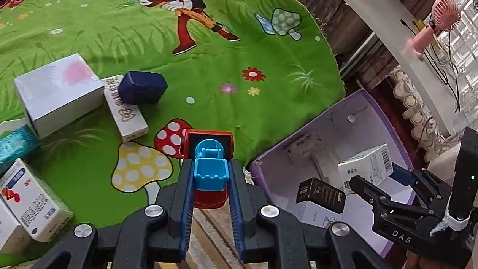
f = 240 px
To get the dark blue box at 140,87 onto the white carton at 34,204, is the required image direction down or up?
down
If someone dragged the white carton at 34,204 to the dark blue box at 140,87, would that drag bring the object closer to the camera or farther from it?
farther
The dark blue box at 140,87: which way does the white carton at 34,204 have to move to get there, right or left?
right
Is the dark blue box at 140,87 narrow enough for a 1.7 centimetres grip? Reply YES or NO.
NO.
